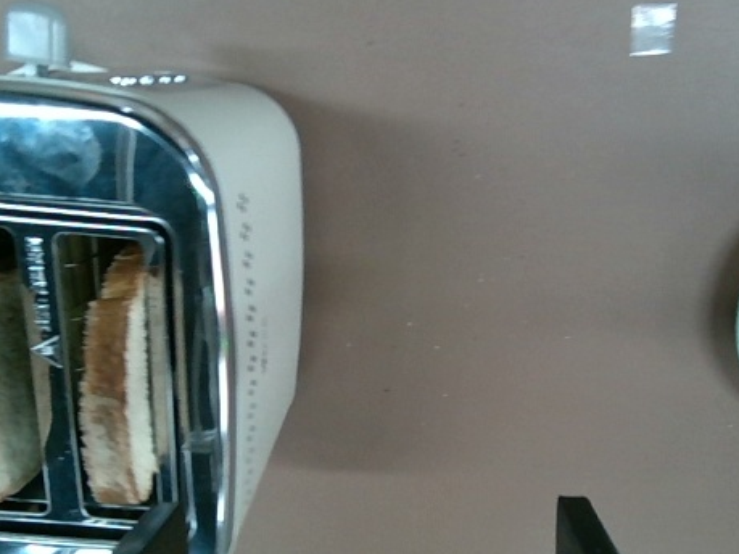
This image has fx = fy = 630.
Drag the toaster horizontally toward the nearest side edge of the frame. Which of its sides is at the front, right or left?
left
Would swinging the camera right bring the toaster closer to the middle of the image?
no
